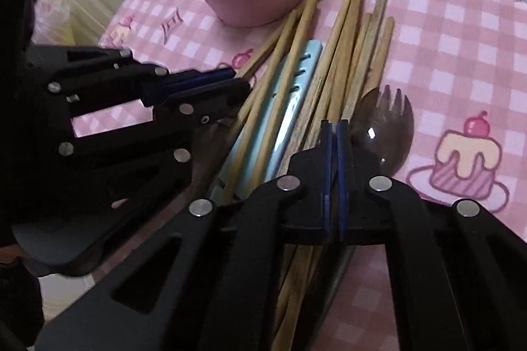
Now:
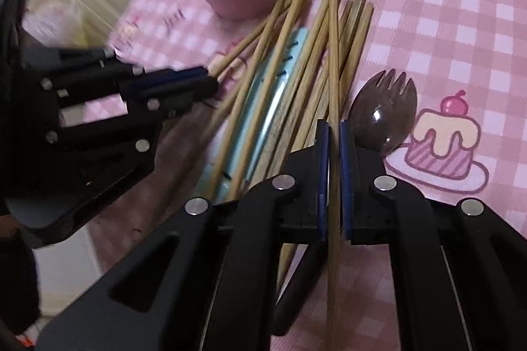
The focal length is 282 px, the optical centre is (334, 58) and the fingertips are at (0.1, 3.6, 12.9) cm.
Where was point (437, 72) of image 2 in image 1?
[460, 92]
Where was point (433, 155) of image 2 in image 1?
[457, 177]
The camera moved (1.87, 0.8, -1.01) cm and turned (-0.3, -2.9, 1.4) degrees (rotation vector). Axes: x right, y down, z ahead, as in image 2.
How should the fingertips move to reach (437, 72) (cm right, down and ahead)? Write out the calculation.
Same point in image 1: (460, 92)
Lens distortion: too large to triangulate
Depth: about 14.7 cm
Right of the camera: about 5.6 cm
Down from the camera: about 0.8 cm
From the fingertips = (right, down, depth) - fingertips = (5.6, 0.8, 14.7) - (0.1, 3.6, 12.9) = (5.5, -2.8, 1.8) cm
Would the fingertips close on that exact spot? no
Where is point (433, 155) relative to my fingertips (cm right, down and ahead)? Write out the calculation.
Same point in image 1: (457, 177)
Lens distortion: too large to triangulate
Depth: about 12.7 cm
Right of the camera: about 4.9 cm
Down from the camera: about 4.8 cm
From the fingertips = (right, down, depth) - fingertips = (4.9, 4.8, 12.7) - (0.1, 3.6, 12.9) = (4.8, 1.2, -0.2) cm
Would the fingertips close on that exact spot? maybe
